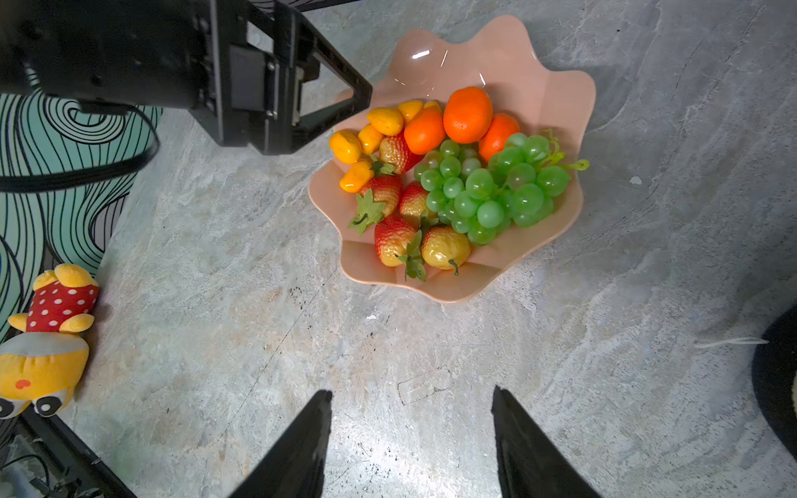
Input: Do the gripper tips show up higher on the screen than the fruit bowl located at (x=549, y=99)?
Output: no
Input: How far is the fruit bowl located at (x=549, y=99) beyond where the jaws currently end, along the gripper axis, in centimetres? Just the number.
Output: 20.1
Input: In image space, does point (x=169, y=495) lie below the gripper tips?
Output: yes
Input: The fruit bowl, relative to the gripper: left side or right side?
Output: right
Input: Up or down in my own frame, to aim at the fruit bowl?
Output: up
